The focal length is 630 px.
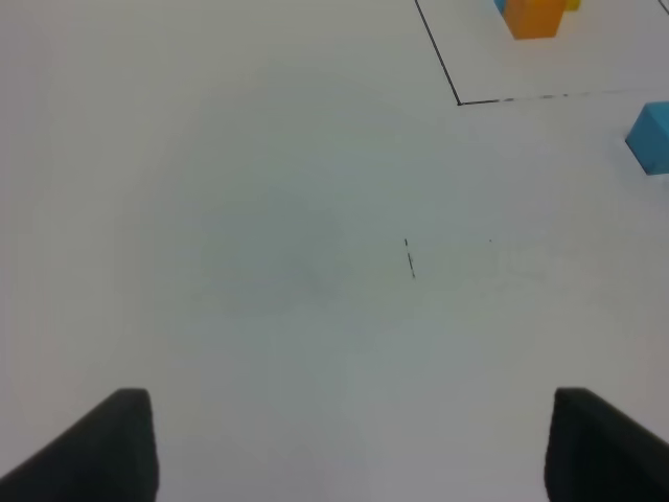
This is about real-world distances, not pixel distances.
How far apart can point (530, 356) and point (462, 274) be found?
0.070 metres

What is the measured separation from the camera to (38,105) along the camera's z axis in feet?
1.683

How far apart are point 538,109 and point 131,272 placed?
352mm

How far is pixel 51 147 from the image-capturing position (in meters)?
0.486

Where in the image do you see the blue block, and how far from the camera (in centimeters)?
(653,137), 48.0 centimeters

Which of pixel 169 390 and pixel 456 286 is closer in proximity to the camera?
pixel 169 390

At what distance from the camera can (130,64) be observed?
0.548 metres

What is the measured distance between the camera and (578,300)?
0.424 m

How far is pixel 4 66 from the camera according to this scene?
0.539m

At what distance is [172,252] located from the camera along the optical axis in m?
0.434

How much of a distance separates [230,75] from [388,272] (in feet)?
0.778

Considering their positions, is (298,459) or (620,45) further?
(620,45)

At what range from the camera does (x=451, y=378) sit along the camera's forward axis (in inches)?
15.25

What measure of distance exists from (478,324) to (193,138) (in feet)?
0.855

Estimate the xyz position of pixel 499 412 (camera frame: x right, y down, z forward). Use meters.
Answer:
(0.093, 0.093, 0.375)

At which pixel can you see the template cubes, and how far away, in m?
[535,17], 0.574 m

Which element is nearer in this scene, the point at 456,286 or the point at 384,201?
the point at 456,286

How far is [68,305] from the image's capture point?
0.406m

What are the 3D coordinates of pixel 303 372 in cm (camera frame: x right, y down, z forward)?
(-2.2, 7.1, 38.5)
